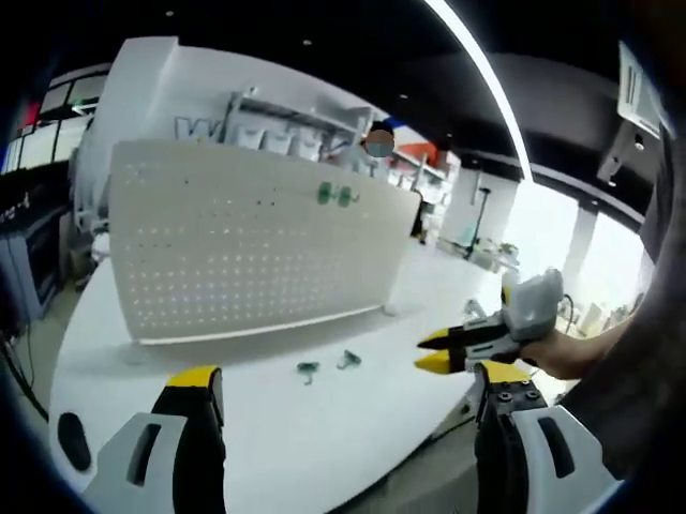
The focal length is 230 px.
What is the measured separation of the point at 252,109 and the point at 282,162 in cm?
239.3

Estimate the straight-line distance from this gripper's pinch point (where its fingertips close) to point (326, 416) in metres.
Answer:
0.278

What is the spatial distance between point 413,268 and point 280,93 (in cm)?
263.7

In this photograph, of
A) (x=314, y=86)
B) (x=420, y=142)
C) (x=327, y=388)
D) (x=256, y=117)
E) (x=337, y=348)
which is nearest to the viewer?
(x=327, y=388)

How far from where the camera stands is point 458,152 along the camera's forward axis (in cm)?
414.8

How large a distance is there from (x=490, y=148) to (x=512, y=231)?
5.983 feet

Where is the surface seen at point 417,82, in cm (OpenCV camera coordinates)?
(90.9, -227.3, 212.5)

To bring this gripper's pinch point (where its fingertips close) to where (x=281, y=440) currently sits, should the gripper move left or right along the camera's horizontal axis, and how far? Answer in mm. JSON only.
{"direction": "left", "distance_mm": 91}

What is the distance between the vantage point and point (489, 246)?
3.207 metres

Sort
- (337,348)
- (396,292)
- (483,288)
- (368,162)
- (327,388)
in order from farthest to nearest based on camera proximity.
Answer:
(368,162), (483,288), (396,292), (337,348), (327,388)

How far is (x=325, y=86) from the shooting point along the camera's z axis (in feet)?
8.047

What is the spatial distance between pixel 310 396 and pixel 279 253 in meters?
0.272

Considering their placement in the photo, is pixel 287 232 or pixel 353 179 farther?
pixel 353 179

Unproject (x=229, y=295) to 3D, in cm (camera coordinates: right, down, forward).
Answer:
(-22.1, 6.3, 39.2)

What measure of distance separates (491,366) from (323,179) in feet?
1.335

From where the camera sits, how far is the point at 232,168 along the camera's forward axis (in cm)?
30.8

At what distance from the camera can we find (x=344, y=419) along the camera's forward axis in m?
0.313

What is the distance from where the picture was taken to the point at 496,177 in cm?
421.0

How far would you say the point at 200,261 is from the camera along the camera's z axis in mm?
333

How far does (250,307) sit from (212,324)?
8.9cm

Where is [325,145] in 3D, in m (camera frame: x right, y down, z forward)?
(-0.287, -1.635, 2.887)

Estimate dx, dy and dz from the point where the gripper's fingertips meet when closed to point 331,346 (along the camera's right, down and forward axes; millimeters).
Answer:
(-29, 140, 365)

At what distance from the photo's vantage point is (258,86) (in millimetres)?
1992

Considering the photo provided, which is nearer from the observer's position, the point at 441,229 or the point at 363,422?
the point at 363,422

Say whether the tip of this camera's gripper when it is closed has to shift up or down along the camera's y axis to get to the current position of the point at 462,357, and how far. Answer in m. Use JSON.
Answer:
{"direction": "down", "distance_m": 0.059}

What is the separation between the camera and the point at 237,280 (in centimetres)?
39.1

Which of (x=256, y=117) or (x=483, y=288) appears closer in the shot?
(x=483, y=288)
